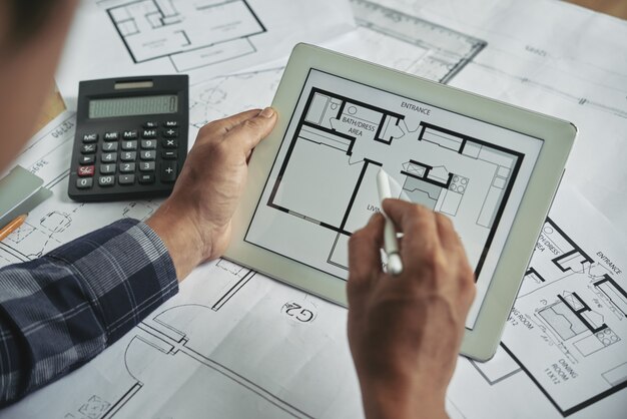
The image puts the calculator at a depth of 88 cm.
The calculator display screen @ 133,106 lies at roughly 91 cm from the camera.
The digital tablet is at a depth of 82 cm.
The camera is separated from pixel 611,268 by 82 cm.
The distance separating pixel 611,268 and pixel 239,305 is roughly 30 cm.
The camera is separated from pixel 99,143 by 89 cm.
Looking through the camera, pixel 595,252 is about 83 cm away.
